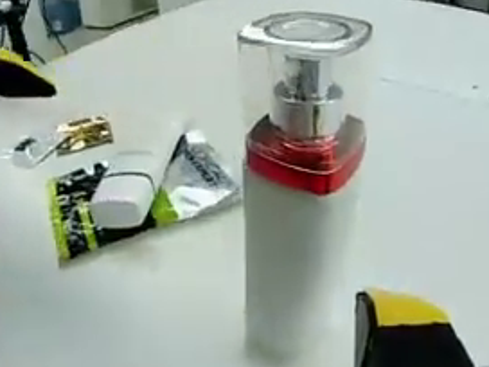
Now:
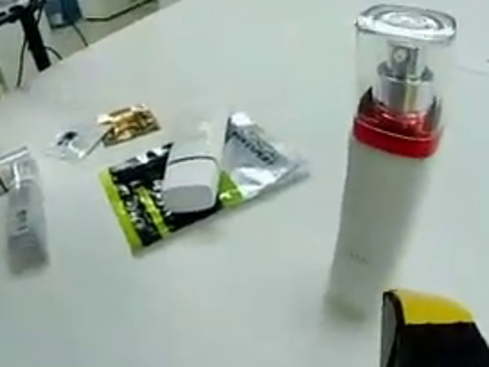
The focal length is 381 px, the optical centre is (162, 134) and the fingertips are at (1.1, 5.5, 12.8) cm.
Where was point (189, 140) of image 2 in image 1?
[131, 155]
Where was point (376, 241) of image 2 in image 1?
[281, 280]
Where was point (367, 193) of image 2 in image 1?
[265, 226]
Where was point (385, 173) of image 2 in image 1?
[283, 206]
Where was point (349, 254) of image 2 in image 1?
[258, 289]
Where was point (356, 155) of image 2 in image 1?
[250, 185]
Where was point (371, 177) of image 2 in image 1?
[267, 209]
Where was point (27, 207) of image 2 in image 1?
out of view
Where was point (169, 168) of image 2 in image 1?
[104, 182]
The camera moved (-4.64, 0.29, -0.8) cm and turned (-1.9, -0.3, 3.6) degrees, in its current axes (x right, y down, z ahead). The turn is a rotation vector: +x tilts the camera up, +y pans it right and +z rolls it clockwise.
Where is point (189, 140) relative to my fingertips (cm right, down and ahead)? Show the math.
Same point in image 1: (131, 155)
Lens distortion: small
Corrected for the turn = (131, 155) rotated by (1.9, 0.3, -3.6) degrees = (134, 144)
Disparity in x = 134 - 189 = -55 px
Pixels from centre = 134 - 162 = -28 px
Depth = (focal length * move right - pixels from centre * move ahead) / disparity = (381 * (-4.64) - (-28) * (-0.8)) / (-55) = (-1767.84 - 22.4) / (-55) = -1790.24 / (-55) = 32.5 cm
Right of the camera = (x - centre x) * depth / focal length = (189 - 162) * 32.5 / 381 = 2.3 cm
Down from the camera = (y - centre y) * depth / focal length = (140 - 134) * 32.5 / 381 = 0.5 cm
Offset = (right, down, depth) - fingertips = (2.3, 0.5, 32.5) - (1.1, 5.5, 12.8) = (1.2, -5.0, 19.7) cm
Between the fingers? no
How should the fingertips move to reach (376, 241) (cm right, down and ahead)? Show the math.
Same point in image 1: (281, 280)
Lens distortion: too large to triangulate
Estimated depth ≈ 15.3 cm
Right of the camera ≈ 10.1 cm
Down from the camera ≈ 5.0 cm
Offset = (right, down, depth) - fingertips = (10.1, 5.0, 15.3) - (1.1, 5.5, 12.8) = (9.0, -0.5, 2.5) cm
Between the fingers? no
